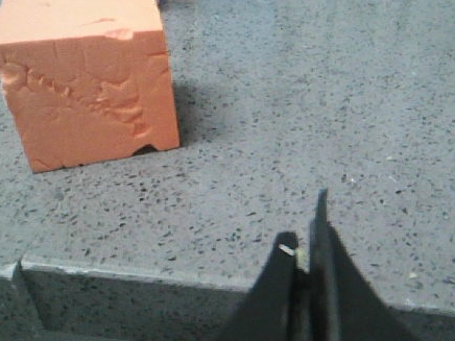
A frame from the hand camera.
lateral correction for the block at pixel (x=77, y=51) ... left
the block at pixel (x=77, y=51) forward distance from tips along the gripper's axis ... 9.8 cm
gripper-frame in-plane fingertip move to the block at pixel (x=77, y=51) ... left by 8.9 cm; up by 2.9 cm
